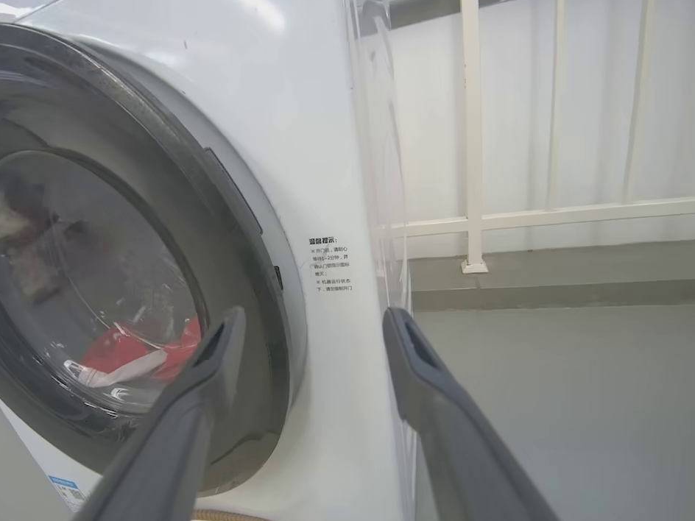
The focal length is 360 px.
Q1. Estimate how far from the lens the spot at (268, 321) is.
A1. Depth: 24.4 centimeters.

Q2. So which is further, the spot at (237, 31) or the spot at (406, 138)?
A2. The spot at (406, 138) is farther.

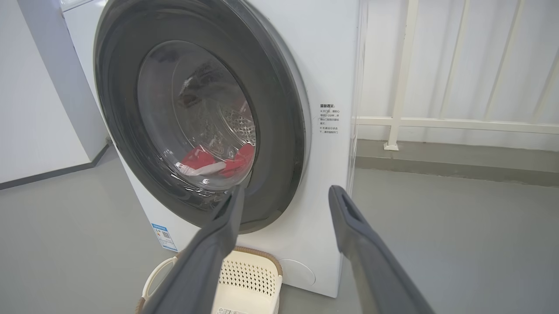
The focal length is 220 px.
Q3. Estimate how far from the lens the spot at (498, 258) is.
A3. Depth: 57.5 centimeters.

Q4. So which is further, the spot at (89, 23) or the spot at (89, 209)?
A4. The spot at (89, 209) is farther.

